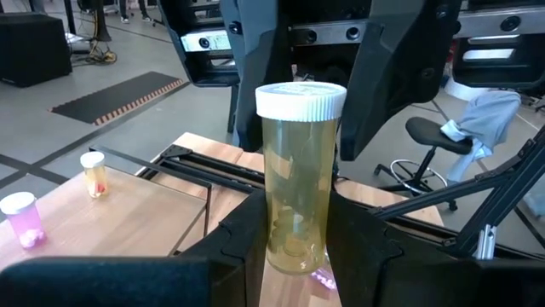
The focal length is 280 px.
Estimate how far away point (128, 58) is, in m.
3.842
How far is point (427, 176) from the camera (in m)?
2.190
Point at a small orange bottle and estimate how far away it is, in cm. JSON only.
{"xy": [94, 173], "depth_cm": 35.9}
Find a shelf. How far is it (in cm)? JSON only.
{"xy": [128, 212], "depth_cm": 36.1}
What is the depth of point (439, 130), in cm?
202.7
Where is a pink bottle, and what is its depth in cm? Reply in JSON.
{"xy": [22, 219], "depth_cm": 28.3}
